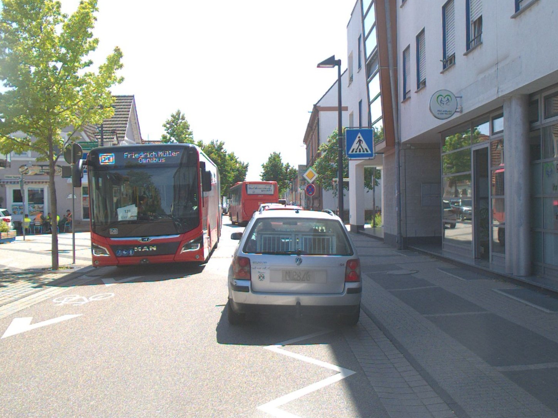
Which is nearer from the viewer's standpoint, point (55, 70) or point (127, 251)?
point (127, 251)

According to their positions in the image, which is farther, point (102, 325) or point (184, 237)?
point (184, 237)

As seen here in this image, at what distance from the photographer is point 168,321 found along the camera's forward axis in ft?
27.7

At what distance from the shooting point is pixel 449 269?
13449mm

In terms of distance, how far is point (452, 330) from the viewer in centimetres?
748

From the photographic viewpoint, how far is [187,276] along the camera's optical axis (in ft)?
45.2

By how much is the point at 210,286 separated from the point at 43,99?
6.50 metres

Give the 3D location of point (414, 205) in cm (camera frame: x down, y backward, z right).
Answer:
(-9, -1929, 422)

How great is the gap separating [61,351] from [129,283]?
19.7ft

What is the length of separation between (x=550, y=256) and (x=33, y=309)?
8.61 metres

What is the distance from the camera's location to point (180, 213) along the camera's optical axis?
1443 cm

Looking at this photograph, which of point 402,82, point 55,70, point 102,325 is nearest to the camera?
point 102,325

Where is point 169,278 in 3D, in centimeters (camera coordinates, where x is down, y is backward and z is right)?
(142, -1349, -235)

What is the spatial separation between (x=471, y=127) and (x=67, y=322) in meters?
9.58

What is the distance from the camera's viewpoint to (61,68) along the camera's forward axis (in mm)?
16333

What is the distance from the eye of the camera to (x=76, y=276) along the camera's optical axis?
14.6m

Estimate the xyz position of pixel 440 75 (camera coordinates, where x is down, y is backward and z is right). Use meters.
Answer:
(-3.05, -14.73, 3.86)

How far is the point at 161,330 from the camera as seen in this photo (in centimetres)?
781

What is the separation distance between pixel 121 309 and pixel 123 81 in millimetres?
8310

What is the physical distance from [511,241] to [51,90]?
11860 mm

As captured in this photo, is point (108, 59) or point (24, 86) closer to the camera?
point (24, 86)

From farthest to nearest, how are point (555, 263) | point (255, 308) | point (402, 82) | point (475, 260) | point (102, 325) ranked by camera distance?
point (402, 82) → point (475, 260) → point (555, 263) → point (102, 325) → point (255, 308)

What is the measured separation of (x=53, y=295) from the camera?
11627 mm
